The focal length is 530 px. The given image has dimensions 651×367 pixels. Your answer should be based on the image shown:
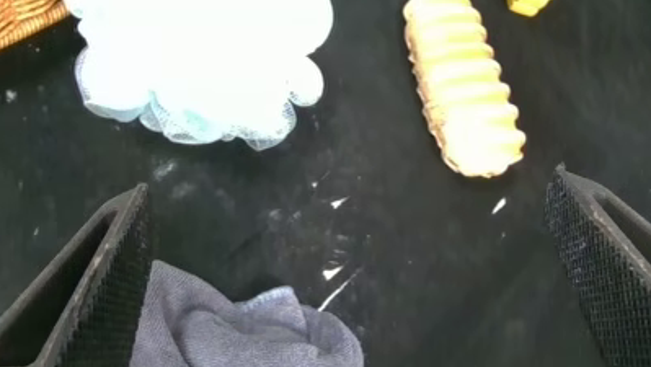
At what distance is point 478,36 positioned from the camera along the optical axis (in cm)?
39.3

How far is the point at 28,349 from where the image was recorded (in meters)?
0.075

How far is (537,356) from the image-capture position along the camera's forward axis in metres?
0.347

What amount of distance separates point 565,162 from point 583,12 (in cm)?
18.2

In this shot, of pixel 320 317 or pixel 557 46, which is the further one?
pixel 557 46

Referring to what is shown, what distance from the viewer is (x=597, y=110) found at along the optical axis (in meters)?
0.475

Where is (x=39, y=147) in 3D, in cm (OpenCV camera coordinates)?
(-15.1, -1.9, 27.3)

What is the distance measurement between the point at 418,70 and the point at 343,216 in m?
0.132

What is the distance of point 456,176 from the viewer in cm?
38.0

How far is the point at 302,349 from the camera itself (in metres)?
0.237

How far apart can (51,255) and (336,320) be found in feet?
0.487

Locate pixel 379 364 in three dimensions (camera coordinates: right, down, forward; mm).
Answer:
(31, 105, 300)

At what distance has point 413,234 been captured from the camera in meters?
0.346

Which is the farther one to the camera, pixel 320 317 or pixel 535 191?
pixel 535 191

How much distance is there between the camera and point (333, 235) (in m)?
0.322

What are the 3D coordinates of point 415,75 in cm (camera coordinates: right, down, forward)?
(6.6, -7.9, 39.8)

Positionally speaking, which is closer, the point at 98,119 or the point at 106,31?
the point at 106,31

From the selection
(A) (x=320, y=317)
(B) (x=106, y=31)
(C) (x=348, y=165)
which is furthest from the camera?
(C) (x=348, y=165)

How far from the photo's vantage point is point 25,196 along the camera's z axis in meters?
0.260

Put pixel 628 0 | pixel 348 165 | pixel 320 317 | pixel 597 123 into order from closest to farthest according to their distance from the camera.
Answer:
pixel 320 317
pixel 348 165
pixel 597 123
pixel 628 0

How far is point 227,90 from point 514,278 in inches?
9.18

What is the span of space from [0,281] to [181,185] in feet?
0.333

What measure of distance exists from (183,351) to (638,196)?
404 mm
